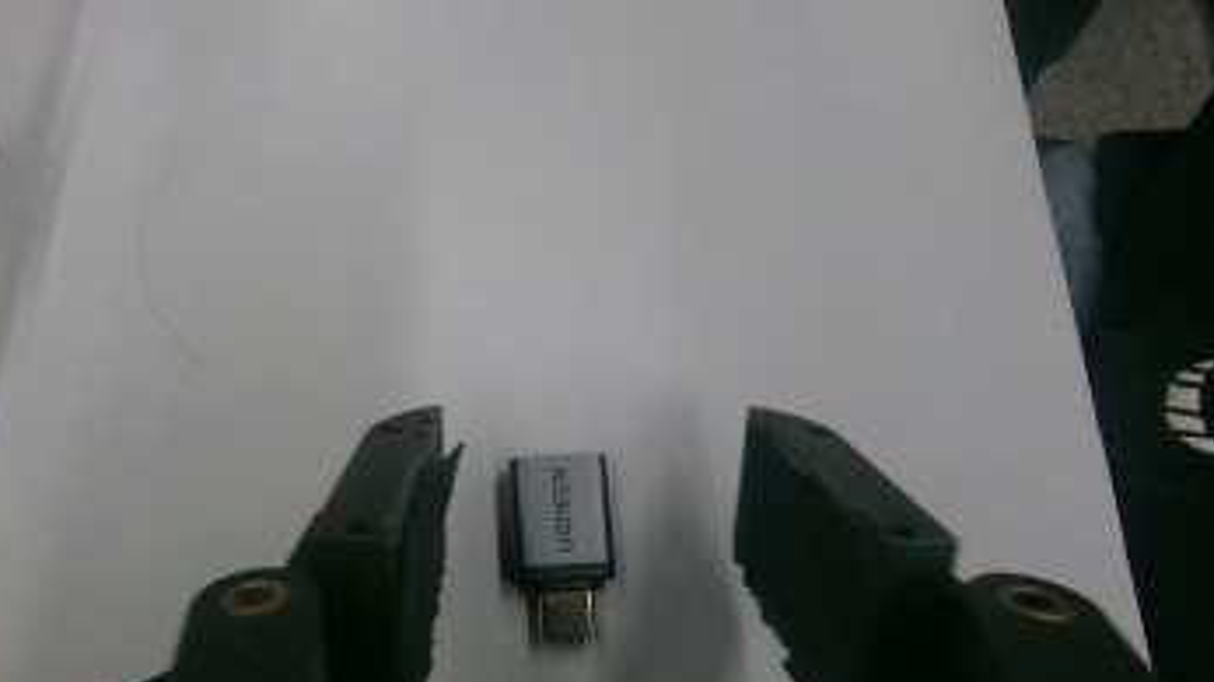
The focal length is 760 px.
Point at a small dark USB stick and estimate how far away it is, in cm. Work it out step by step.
Pixel: (561, 487)
Edge pixels: (559, 455), (568, 640)
Apparent span = √((568 - 559)² + (640 - 455)²) = 185 px
True span ≈ 2.7 cm
Depth = focal length × true span / apparent span = 760 × 2.7 / 185 = 11.1 cm
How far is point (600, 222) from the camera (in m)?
0.132
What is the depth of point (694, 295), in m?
0.129
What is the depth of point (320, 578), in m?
0.070
